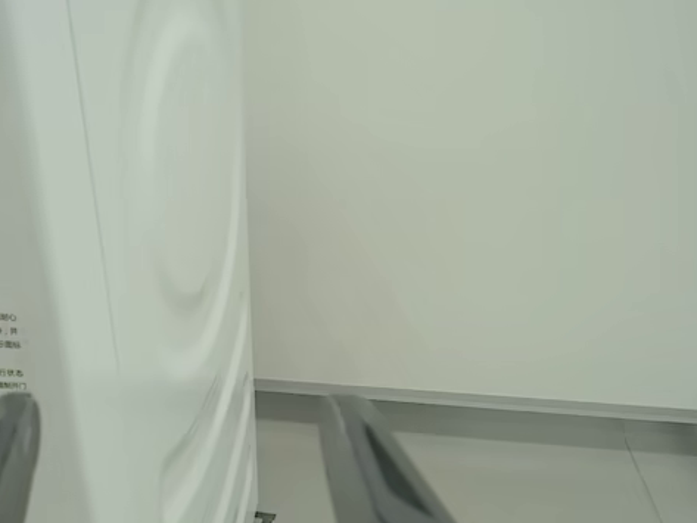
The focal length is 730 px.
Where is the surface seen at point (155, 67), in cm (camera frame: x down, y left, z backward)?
(-10.4, 10.3, -39.9)

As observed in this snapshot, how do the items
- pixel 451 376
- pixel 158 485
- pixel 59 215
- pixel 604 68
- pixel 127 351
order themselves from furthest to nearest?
pixel 451 376 → pixel 604 68 → pixel 158 485 → pixel 127 351 → pixel 59 215

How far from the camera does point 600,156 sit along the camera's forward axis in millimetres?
894

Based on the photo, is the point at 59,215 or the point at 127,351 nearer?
the point at 59,215

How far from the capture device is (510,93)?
877mm

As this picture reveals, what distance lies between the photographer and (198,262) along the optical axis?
514mm

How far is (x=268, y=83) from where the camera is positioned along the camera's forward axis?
34.59 inches

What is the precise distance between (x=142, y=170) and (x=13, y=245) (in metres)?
0.124

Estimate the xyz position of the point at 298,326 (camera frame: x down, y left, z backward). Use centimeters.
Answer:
(8.1, 6.7, -97.3)

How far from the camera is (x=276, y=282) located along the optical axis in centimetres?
95.5

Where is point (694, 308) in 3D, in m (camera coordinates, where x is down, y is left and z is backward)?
(0.059, -0.377, -0.944)

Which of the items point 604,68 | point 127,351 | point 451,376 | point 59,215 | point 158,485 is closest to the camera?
point 59,215

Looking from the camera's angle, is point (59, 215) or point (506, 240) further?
point (506, 240)

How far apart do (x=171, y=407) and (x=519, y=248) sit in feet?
1.900

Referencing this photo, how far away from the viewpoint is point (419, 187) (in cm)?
91.1

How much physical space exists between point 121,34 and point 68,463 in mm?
200

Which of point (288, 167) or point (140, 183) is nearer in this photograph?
point (140, 183)

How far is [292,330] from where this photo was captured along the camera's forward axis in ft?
3.200

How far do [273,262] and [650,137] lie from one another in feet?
1.369

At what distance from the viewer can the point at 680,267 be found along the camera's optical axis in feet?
3.049

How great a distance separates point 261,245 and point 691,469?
1.969ft

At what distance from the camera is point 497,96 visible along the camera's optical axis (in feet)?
2.882

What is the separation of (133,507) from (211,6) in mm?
353
